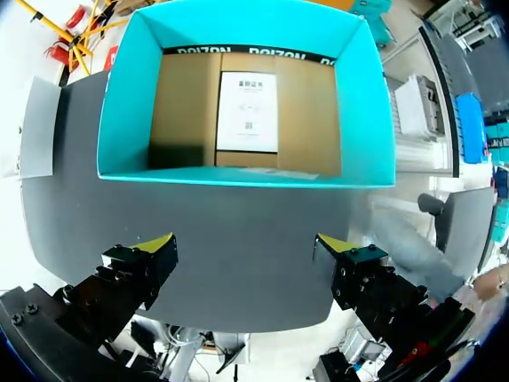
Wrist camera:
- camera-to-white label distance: 344 millimeters
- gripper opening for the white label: 112 millimeters
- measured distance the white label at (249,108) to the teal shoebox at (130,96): 219 millimeters
